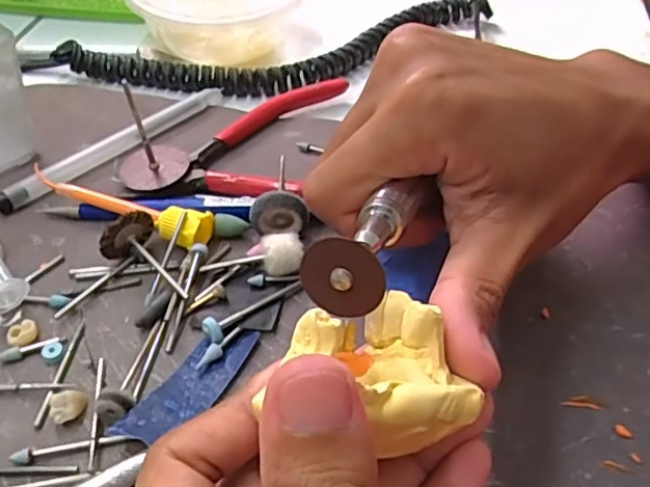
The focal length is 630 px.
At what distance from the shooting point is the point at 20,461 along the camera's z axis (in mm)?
198

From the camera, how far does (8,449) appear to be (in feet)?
0.668

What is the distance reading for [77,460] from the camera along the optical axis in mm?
201

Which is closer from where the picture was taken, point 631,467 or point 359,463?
point 359,463

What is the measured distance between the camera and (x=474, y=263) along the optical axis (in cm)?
17.6

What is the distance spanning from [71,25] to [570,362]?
362mm

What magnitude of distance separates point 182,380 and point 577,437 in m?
0.138

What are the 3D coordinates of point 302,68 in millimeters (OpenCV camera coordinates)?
(-13, -99, 353)

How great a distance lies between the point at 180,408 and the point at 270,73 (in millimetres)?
206

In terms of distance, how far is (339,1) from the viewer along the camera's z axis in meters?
0.516

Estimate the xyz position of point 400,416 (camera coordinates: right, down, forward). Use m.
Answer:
(0.016, 0.037, 0.135)

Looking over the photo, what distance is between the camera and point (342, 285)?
0.150m

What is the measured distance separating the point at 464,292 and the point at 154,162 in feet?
0.577

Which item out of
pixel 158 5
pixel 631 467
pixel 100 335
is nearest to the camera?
pixel 631 467

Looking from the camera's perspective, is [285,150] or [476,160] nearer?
[476,160]

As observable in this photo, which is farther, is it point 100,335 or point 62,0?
point 62,0

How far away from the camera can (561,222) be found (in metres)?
0.200

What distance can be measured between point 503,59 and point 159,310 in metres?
0.152

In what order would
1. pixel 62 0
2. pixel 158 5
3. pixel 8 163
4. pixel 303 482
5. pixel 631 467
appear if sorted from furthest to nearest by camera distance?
pixel 62 0 → pixel 158 5 → pixel 8 163 → pixel 631 467 → pixel 303 482

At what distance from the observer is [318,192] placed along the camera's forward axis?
0.198m

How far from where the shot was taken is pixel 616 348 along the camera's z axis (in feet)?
0.786

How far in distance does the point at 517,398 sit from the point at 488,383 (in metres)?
0.079

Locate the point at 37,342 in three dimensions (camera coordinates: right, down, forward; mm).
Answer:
(-105, 36, 230)
